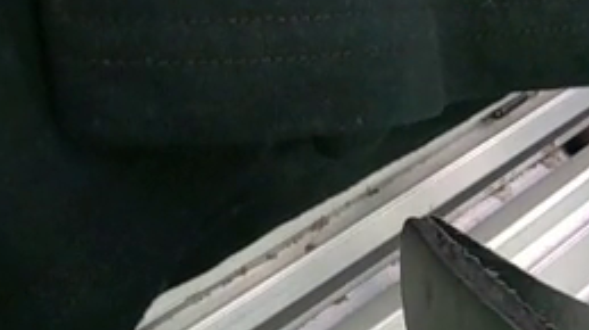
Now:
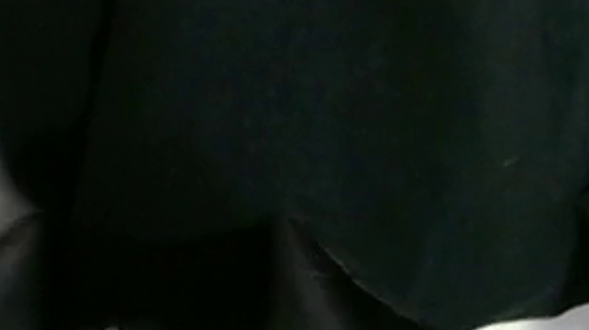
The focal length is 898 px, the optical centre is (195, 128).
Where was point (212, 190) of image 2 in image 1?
moved
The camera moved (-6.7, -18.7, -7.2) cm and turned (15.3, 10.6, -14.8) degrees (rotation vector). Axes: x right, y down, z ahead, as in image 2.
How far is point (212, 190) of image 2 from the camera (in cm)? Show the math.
In image 1: it moved, so can't triangulate
Depth ≈ 16.1 cm
